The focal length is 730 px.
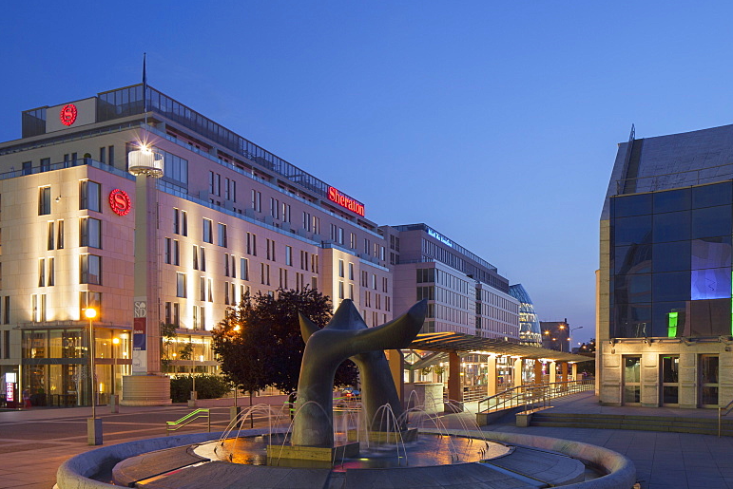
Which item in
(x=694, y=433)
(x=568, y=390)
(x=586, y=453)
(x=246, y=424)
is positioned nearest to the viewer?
(x=586, y=453)

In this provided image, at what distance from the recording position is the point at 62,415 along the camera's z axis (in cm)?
4043

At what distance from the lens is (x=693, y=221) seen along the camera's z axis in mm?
32938

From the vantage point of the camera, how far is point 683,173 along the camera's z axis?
116 ft

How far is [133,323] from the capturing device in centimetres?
5393

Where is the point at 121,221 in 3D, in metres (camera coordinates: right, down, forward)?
(-18.93, -1.76, 57.18)

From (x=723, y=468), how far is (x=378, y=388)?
8.16 m

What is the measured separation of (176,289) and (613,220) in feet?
127

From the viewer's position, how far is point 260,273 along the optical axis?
243 ft

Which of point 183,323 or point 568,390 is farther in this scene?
point 183,323

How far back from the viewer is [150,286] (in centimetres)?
5556

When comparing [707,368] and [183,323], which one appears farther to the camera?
[183,323]

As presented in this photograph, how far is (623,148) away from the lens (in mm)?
43432

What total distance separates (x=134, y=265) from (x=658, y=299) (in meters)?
39.3

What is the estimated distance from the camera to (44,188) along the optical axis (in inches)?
2192

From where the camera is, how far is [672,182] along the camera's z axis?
37.6 m

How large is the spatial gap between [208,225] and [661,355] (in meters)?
43.9

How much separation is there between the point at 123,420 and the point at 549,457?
25.9 m

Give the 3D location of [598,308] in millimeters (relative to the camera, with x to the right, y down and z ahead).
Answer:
(12193, 3350, 37839)

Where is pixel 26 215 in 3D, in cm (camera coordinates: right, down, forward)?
(-2586, -224, 5659)

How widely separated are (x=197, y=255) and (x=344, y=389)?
18622 mm

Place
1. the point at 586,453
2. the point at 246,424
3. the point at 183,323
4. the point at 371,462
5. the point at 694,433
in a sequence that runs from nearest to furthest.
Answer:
the point at 371,462 < the point at 586,453 < the point at 694,433 < the point at 246,424 < the point at 183,323

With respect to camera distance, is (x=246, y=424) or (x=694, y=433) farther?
(x=246, y=424)
